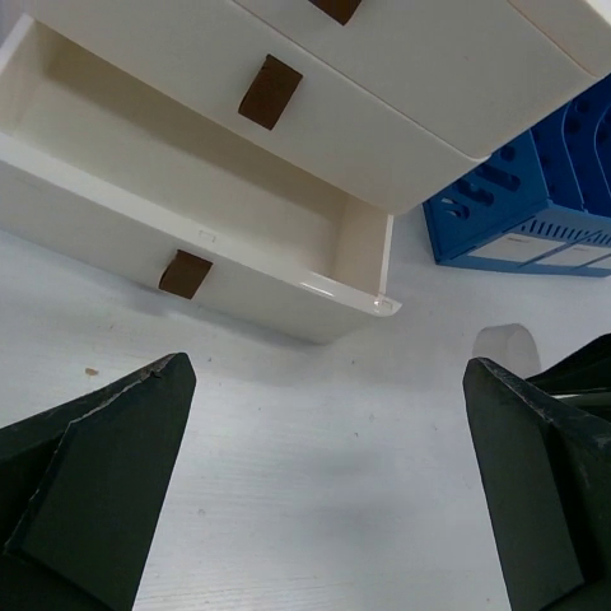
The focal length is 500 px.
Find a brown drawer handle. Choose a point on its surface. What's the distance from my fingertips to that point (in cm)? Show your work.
Where the fingertips would meet: pixel (326, 366), depth ≈ 14.9 cm
Brown drawer handle: pixel (273, 88), depth ≈ 25.7 cm
Ahead = object depth - fingertip depth = 25.7 - 14.9 = 10.8 cm
Right of the fingertips ≈ -3.1 cm
Down from the fingertips ≈ -13.2 cm
Distance = sqrt(ahead^2 + right^2 + down^2) = sqrt(10.8^2 + (-3.1)^2 + (-13.2)^2) = 17.3 cm
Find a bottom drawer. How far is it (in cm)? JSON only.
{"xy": [55, 172], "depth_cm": 23.4}
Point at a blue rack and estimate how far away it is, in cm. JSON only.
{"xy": [550, 225], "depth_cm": 42.1}
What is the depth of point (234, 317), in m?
0.348
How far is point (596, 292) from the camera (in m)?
0.637
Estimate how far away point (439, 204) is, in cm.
47.6
